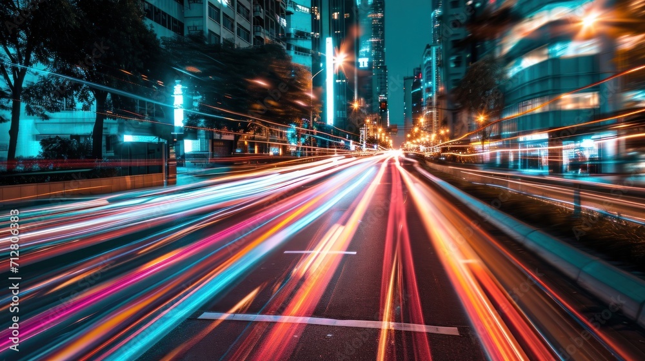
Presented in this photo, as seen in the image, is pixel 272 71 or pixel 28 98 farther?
pixel 272 71

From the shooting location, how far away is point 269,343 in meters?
4.48

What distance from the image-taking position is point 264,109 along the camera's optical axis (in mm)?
37875

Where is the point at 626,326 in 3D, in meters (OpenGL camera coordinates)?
(3.27, -1.57, -4.97)

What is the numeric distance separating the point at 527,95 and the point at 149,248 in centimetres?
3183

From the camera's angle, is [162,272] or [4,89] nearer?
[162,272]

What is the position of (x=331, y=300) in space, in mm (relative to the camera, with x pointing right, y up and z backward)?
(120, -1542, -5918)

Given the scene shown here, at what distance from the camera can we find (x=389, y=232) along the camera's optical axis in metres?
11.3

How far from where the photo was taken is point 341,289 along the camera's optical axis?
6430 mm

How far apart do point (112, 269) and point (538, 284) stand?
21.6ft

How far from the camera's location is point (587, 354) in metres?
4.27

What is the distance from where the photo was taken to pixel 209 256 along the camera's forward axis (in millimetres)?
8570

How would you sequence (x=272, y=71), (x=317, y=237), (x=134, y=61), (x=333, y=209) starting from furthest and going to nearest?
(x=272, y=71) > (x=134, y=61) > (x=333, y=209) > (x=317, y=237)

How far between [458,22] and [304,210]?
859 inches

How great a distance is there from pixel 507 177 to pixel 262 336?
17.5 meters

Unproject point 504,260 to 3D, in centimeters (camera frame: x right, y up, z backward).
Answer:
(320, -142, -814)

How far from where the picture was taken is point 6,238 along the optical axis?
9516mm

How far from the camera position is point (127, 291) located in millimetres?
6293

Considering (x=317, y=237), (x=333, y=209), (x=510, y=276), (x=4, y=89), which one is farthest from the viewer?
(x=4, y=89)

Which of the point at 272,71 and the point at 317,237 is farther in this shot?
the point at 272,71

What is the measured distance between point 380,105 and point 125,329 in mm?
35800

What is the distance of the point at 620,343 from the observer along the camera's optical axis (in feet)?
14.9

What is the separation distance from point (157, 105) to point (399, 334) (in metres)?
35.4
